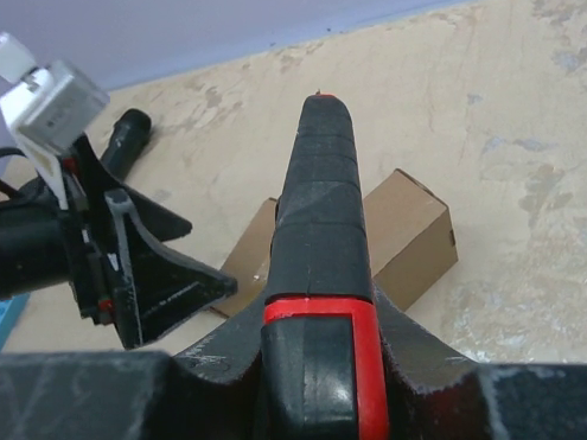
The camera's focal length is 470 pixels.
Can you tell how far the surface at 346,80 is from the camera?
a. 123.0 cm
b. 61.9 cm
b.
Find the real distance, not the image one, between the surface at 536,154 and the surface at 248,317.
a. 31.4 cm
b. 44.8 cm
c. 22.0 cm
b.
Are the camera and the surface at 465,285 separated by more than 20 cm?
a. No
b. Yes
b.
